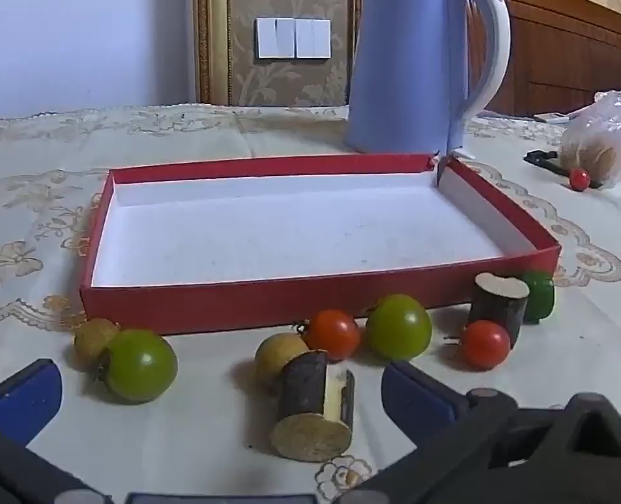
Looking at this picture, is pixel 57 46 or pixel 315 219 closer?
pixel 315 219

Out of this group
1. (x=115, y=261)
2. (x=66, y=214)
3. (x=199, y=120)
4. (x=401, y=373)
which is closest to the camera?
(x=401, y=373)

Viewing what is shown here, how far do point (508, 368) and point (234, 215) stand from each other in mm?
245

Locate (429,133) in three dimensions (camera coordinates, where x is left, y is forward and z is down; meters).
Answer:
(-0.142, 0.544, -0.136)

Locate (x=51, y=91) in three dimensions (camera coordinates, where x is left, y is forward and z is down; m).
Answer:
(0.561, 0.923, -0.361)

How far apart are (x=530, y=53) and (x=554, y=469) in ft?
4.73

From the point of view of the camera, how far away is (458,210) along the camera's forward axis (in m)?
0.44

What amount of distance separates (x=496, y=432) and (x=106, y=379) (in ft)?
0.59

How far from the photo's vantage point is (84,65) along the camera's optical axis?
930mm

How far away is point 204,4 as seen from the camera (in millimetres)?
887

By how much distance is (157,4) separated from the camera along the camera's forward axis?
0.94 m

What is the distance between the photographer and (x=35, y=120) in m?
0.68

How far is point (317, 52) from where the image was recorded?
1.04 meters

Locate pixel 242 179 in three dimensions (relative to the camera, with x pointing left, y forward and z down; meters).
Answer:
(0.060, 0.423, -0.064)

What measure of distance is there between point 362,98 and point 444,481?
544 millimetres

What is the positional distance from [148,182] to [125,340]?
224mm

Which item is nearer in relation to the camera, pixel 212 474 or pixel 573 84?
pixel 212 474

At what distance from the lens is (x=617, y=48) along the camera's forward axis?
141.9 cm

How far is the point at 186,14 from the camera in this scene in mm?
955

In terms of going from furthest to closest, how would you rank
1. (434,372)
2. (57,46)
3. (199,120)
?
(57,46), (199,120), (434,372)

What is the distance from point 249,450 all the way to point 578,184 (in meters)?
0.52

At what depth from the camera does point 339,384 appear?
0.20 metres

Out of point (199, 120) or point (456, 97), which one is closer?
point (456, 97)
